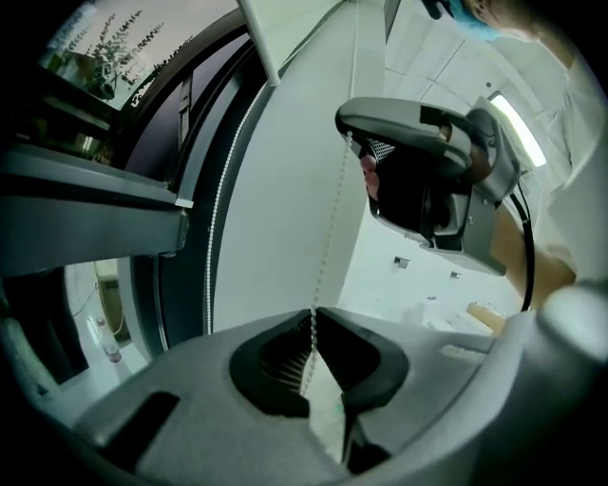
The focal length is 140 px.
<question>What's the depth to pixel (367,282), in mm?</question>
<answer>1664</answer>
<question>What's the depth to pixel (218,179), in mm?</question>
<answer>192</answer>
<question>What's the depth to pixel (239,138), in mm?</question>
<answer>191</answer>
<question>What's the depth to pixel (192,180), in mm?</question>
<answer>167</answer>
<question>What's the depth to pixel (199,231), in mm?</question>
<answer>200</answer>
<question>What's the depth to pixel (398,134), in mm?</question>
<answer>79</answer>
<question>From the camera, how far is pixel (235,139), in mm?</question>
<answer>186</answer>
